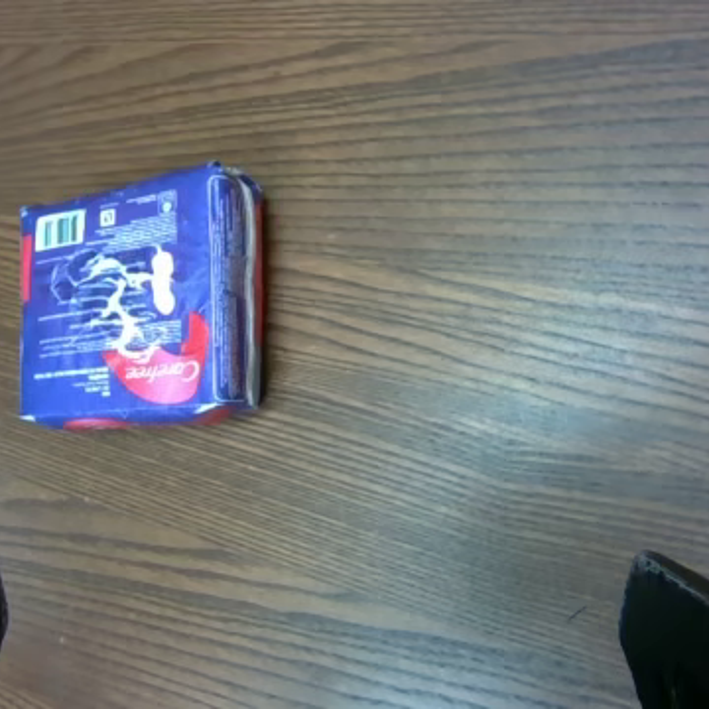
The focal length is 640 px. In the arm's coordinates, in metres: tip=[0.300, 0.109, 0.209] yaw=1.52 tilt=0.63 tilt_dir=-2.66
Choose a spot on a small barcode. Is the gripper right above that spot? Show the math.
Small barcode: at (60, 227)
Where the gripper would land: (473, 474)
Gap right in the picture ≈ -0.201 m
Gap up in the picture ≈ 0.123 m
Picture right, in the arm's axes = (cos(yaw), sin(yaw)) = (cos(1.52), sin(1.52)) = (0.051, 0.999)
Picture up, in the arm's axes = (-sin(yaw), cos(yaw)) = (-0.999, 0.051)
Move = gap right × picture right + gap up × picture up = -0.201 × (0.051, 0.999) + 0.123 × (-0.999, 0.051) = (-0.133, -0.195) m
Target = tip + move = (0.300, 0.109) + (-0.133, -0.195) = (0.167, -0.086) m
Length of the move = √((-0.133)² + (-0.195)²) = 0.236 m
Lined up (within 0.02 m)? 0.236 ≥ 0.02, so no
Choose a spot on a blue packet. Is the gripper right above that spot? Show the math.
Blue packet: at (142, 253)
Where the gripper would land: (473, 474)
Gap right in the picture ≈ -0.147 m
Gap up in the picture ≈ 0.104 m
Picture right, in the arm's axes = (cos(yaw), sin(yaw)) = (cos(1.52), sin(1.52)) = (0.051, 0.999)
Picture up, in the arm's axes = (-sin(yaw), cos(yaw)) = (-0.999, 0.051)
Move = gap right × picture right + gap up × picture up = -0.147 × (0.051, 0.999) + 0.104 × (-0.999, 0.051) = (-0.111, -0.142) m
Target = tip + move = (0.300, 0.109) + (-0.111, -0.142) = (0.189, -0.033) m
Length of the move = √((-0.111)² + (-0.142)²) = 0.180 m
Lined up (within 0.02 m)? 0.180 ≥ 0.02, so no
